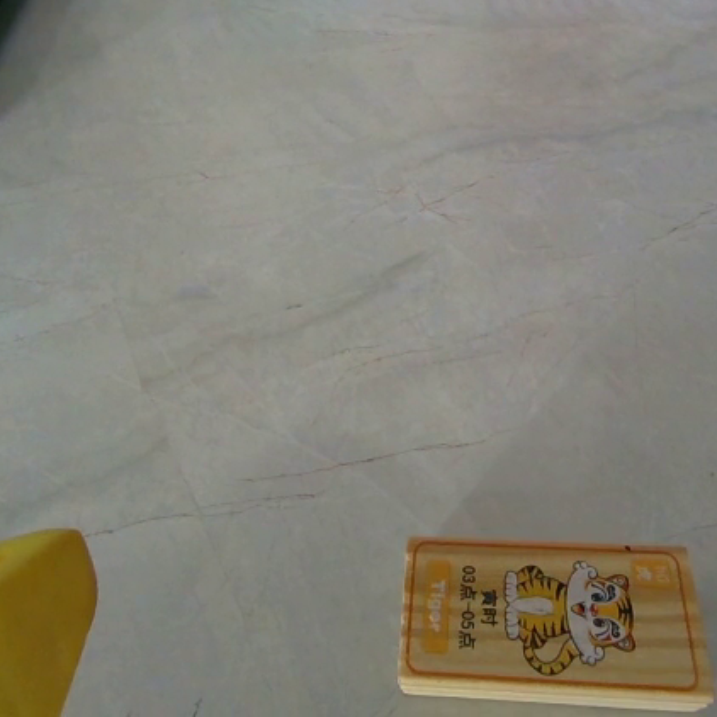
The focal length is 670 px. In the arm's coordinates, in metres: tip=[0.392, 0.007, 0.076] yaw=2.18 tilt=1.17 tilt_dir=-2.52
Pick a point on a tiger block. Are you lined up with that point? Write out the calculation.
Tiger block: at (554, 615)
Where the gripper would land if lowered straight down: (438, 660)
Offset right in the picture ≈ 0.024 m
Offset up in the picture ≈ 0.008 m
Picture right, in the arm's axes = (cos(yaw), sin(yaw)) = (cos(2.18), sin(2.18)) = (-0.572, 0.820)
Picture up, in the arm's axes = (-sin(yaw), cos(yaw)) = (-0.820, -0.572)
Move = offset right × picture right + offset up × picture up = 0.024 × (-0.572, 0.820) + 0.008 × (-0.820, -0.572) = (-0.020, 0.015) m
Target = tip + move = (0.392, 0.007) + (-0.020, 0.015) = (0.372, 0.022) m
Length of the move = √((-0.020)² + 0.015²) = 0.025 m
Lined up (within 0.02 m)? 0.025 ≥ 0.02, so no
